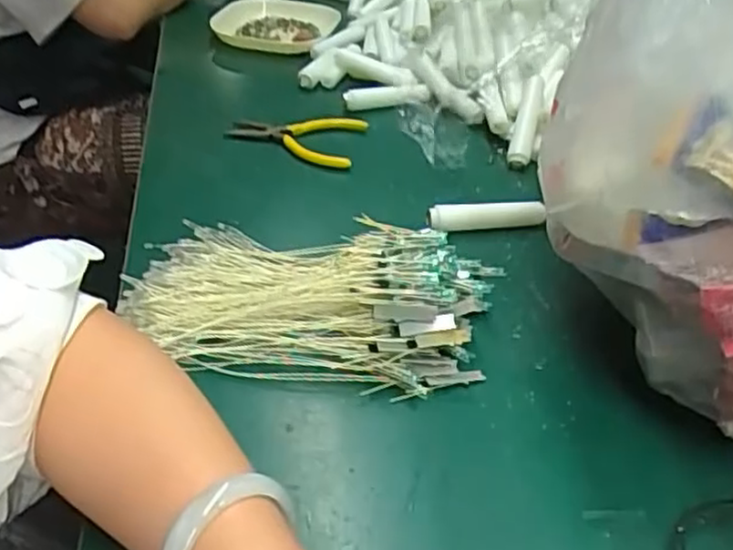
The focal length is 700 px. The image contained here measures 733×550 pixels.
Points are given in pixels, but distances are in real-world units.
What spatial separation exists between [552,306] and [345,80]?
0.320 m

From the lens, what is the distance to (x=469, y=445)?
0.369 meters

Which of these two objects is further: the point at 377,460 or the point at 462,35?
the point at 462,35

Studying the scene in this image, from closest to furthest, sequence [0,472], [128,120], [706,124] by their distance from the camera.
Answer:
[0,472], [706,124], [128,120]

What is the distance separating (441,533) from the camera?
335 millimetres

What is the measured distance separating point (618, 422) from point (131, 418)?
24.8 centimetres

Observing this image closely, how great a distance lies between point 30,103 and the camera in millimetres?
866

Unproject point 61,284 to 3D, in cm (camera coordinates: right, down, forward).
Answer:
(-13.2, 0.4, 30.5)

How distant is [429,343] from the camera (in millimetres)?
393

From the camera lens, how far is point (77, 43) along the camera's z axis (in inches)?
33.61

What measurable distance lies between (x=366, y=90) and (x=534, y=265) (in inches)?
10.52

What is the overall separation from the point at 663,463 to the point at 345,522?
0.162 m

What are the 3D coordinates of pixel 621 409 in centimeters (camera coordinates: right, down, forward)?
(13.9, 7.3, 38.5)

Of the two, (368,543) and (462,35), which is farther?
(462,35)

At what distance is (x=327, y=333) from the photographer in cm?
40.0

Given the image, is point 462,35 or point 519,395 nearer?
point 519,395

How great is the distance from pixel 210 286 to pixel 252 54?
364mm

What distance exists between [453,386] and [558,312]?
98 millimetres

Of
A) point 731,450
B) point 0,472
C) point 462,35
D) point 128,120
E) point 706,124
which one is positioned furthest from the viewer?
point 128,120

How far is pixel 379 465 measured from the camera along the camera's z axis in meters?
0.359

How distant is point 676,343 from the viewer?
13.59 inches

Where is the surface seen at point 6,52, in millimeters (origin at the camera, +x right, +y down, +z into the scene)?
(-433, -269, 849)

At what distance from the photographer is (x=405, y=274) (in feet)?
1.301
